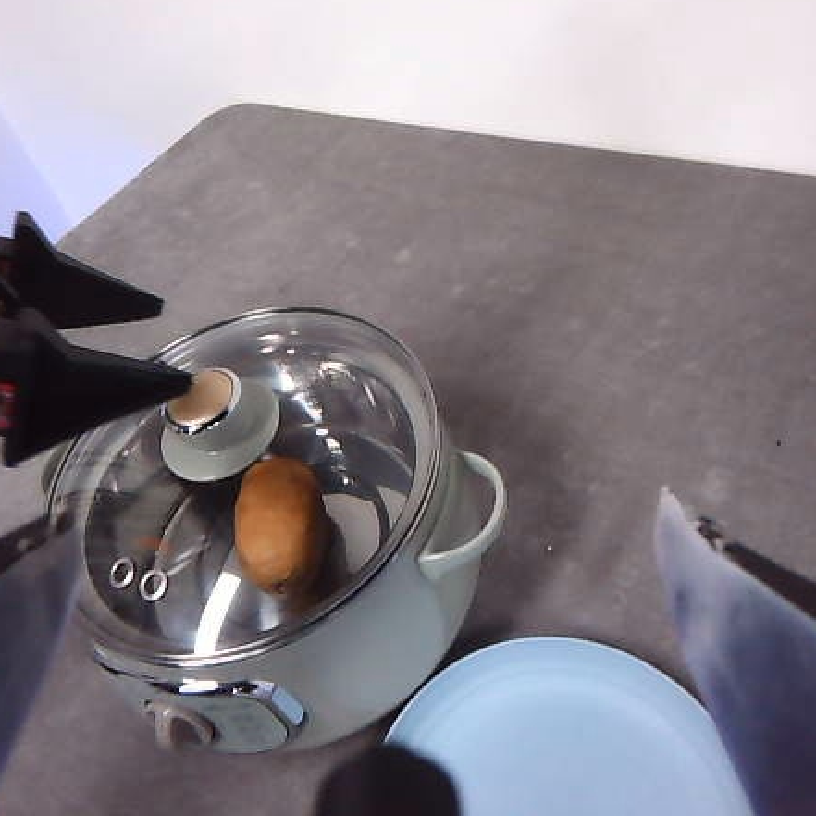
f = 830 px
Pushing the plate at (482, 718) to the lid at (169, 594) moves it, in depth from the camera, closer
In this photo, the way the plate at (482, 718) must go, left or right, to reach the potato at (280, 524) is left.
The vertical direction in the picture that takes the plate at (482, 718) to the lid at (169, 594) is up.
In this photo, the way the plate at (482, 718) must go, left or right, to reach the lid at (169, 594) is left.
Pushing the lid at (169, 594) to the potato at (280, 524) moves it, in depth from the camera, farther
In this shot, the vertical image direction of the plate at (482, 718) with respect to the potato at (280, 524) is down.
